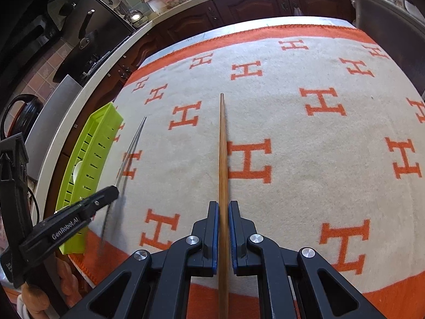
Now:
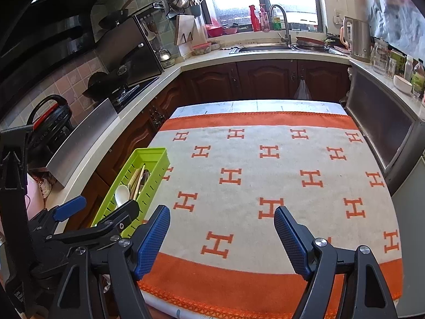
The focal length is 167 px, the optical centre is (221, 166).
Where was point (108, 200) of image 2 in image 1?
[66, 182]
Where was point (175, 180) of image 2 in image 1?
[123, 138]
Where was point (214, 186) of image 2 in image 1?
[160, 135]
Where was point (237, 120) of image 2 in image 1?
[205, 47]
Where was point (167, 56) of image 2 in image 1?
[138, 15]
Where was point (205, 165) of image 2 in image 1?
[156, 110]
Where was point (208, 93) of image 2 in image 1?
hidden
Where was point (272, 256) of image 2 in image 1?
hidden
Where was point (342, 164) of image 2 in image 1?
[369, 81]
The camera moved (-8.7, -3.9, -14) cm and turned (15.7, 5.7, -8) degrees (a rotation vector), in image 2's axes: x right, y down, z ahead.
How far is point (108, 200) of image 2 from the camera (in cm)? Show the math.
In image 1: (66, 182)
Lens distortion: too large to triangulate
Depth by eye ≈ 33.9 cm
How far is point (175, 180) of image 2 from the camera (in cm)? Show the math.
In image 1: (123, 138)
Lens distortion: too large to triangulate
Depth by eye ≈ 39.0 cm
